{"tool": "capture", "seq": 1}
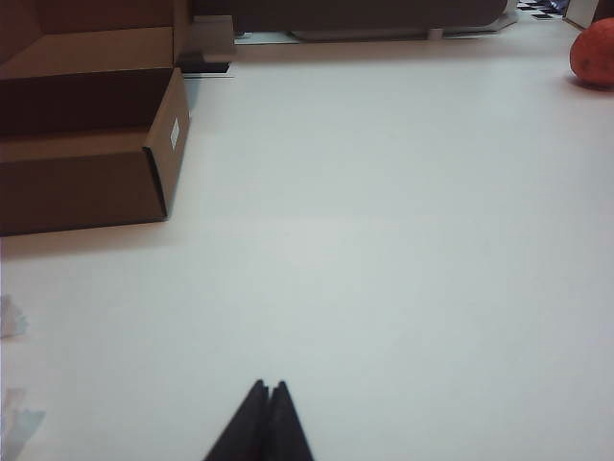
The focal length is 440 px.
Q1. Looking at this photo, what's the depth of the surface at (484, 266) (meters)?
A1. 0.290 metres

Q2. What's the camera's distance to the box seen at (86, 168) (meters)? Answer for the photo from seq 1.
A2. 0.303 metres

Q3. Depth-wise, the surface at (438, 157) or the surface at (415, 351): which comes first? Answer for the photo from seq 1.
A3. The surface at (415, 351)

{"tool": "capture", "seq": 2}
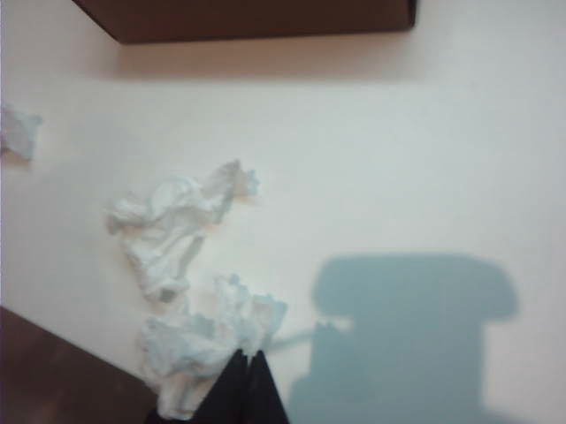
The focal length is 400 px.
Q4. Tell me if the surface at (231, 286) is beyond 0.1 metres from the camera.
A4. Yes

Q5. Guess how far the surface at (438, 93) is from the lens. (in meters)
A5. 0.200 metres

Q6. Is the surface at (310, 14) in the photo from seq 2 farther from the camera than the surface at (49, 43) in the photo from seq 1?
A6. No

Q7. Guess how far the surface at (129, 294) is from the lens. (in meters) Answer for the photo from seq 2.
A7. 0.224 metres

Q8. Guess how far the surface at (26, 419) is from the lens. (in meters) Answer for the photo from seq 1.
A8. 0.214 metres

